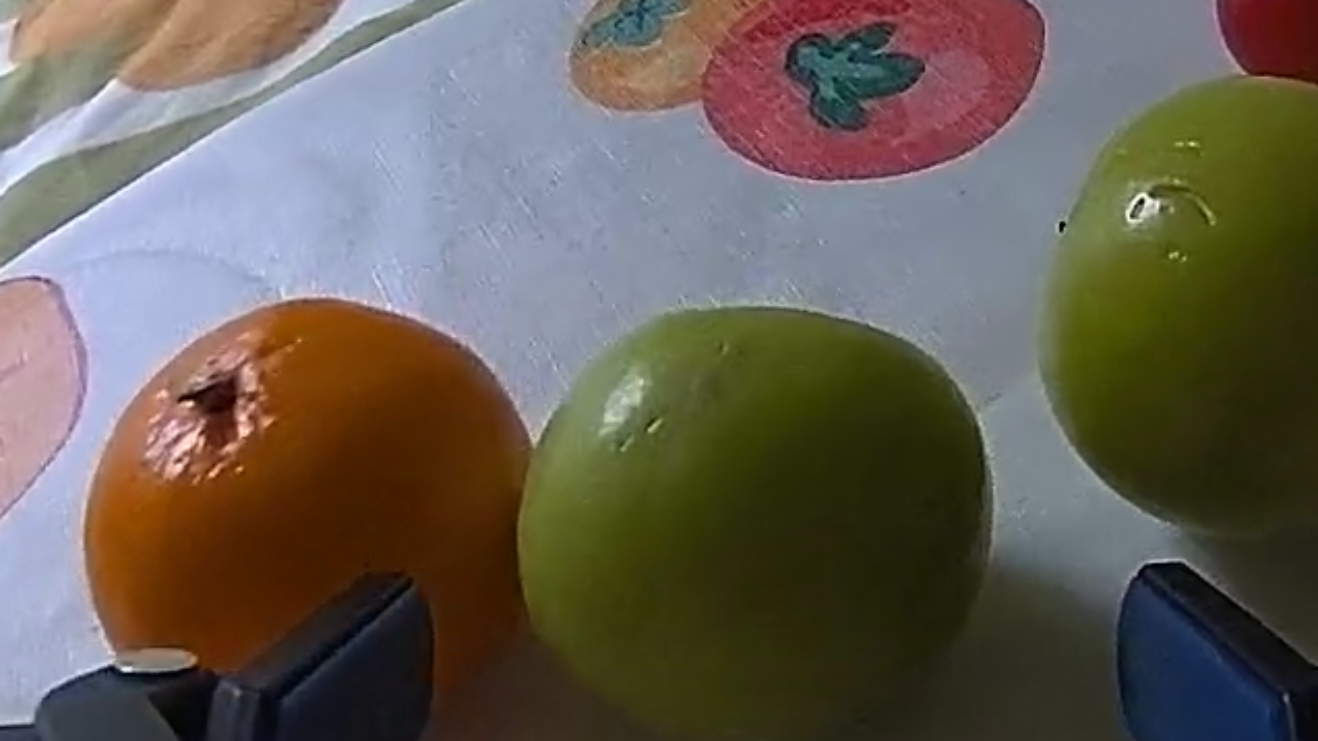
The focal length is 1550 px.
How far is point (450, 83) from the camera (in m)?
0.294
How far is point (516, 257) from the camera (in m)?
0.252
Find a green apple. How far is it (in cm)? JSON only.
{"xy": [752, 537], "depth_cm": 14.8}
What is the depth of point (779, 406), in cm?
15.2
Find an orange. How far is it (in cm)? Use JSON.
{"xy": [313, 443], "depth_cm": 17.0}
